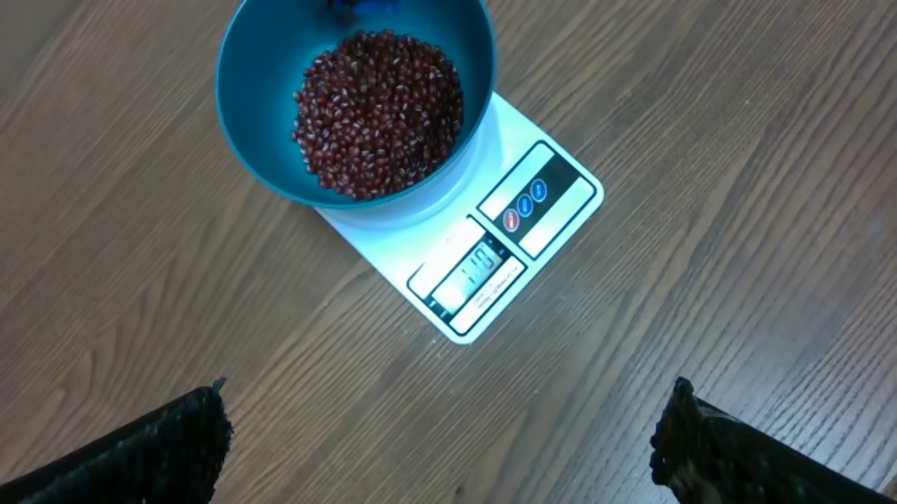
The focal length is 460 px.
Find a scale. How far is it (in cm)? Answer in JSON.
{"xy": [459, 240], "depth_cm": 32.1}
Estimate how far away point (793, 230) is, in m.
0.313
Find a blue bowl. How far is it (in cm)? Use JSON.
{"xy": [282, 32], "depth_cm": 30.1}
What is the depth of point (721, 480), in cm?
7.7
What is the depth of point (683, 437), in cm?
8.9
